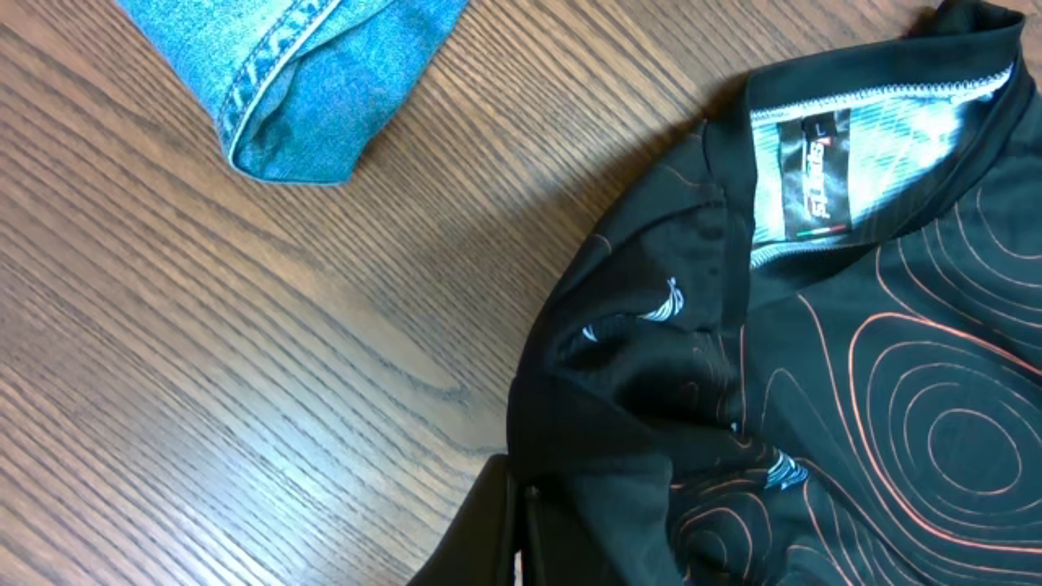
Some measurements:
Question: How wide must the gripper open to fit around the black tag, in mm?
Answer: 27

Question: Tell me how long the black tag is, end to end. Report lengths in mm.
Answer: 51

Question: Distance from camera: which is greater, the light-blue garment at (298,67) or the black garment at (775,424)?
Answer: black garment

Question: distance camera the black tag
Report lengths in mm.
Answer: 218

